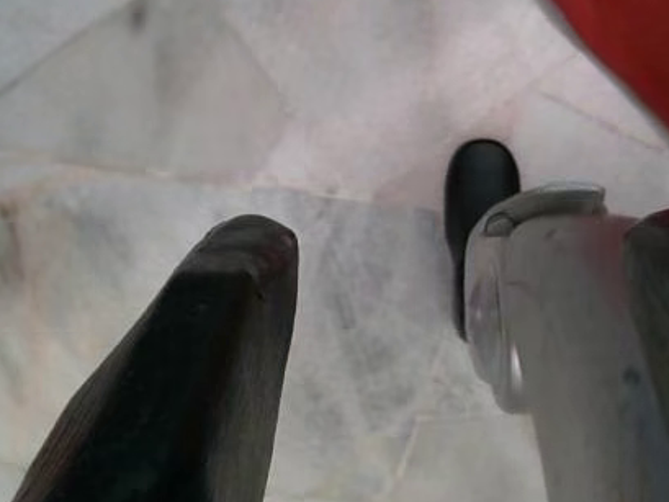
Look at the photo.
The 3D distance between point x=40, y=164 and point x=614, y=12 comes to 53 centimetres.
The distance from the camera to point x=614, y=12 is 49 centimetres.
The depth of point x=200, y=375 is 6 centimetres.
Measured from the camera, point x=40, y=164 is 66 centimetres away.
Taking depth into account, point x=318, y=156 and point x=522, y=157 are 19 centimetres apart.
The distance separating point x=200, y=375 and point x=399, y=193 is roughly 56 centimetres.
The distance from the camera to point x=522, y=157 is 58 centimetres.
